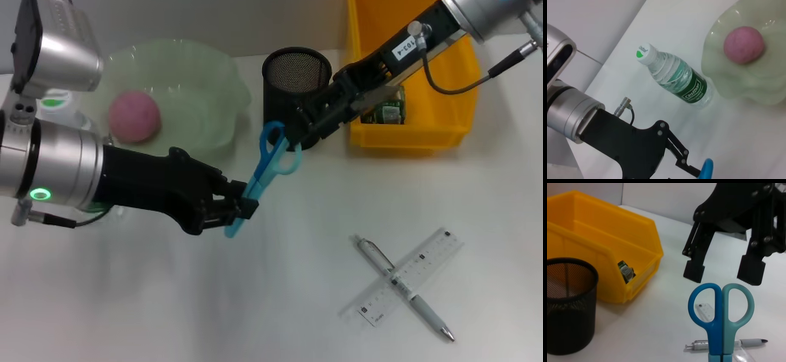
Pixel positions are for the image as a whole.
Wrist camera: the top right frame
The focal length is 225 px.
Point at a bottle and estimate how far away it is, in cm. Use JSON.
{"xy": [675, 80], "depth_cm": 37.2}
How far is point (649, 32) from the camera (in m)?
0.67
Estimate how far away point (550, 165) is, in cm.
115.2
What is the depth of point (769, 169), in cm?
33.4
